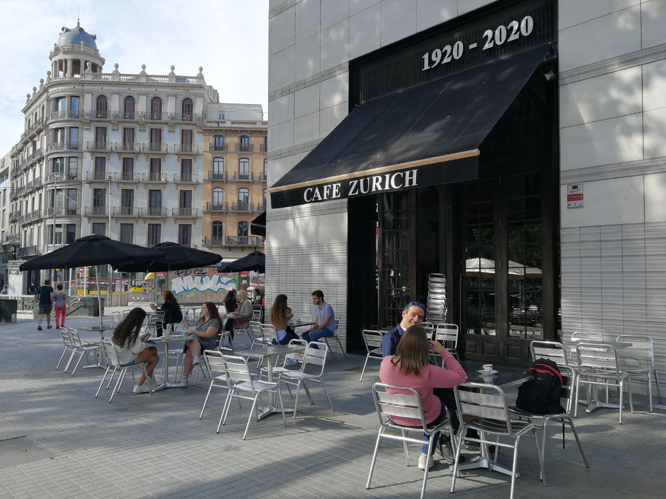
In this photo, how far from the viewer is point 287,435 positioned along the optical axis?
20.4ft

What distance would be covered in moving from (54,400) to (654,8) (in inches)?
405

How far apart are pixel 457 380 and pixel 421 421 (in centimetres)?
46

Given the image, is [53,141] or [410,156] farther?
[53,141]

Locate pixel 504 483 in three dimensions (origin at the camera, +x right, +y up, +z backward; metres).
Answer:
(1.46, -1.99, -4.72)

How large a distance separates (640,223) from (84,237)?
33.3ft

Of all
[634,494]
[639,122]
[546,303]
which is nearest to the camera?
[634,494]

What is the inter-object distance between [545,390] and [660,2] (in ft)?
20.3

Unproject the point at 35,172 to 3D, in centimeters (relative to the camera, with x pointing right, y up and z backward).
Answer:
(-3324, 856, -6191)

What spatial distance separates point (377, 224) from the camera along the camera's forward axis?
487 inches

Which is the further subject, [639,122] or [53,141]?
[53,141]

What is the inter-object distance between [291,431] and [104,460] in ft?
6.56

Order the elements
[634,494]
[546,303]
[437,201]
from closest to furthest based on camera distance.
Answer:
[634,494]
[546,303]
[437,201]

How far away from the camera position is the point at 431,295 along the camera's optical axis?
1124 cm

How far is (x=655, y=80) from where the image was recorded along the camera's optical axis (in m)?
7.78

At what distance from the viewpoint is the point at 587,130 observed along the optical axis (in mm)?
8453

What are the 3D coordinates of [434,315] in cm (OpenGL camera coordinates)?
(203, -132, -1107)

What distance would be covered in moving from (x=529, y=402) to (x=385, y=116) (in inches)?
291

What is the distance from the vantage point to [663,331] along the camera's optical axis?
750 centimetres

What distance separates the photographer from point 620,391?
6.43 meters

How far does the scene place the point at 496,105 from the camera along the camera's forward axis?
27.6ft

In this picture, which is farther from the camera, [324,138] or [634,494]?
[324,138]

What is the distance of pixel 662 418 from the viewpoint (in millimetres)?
6625
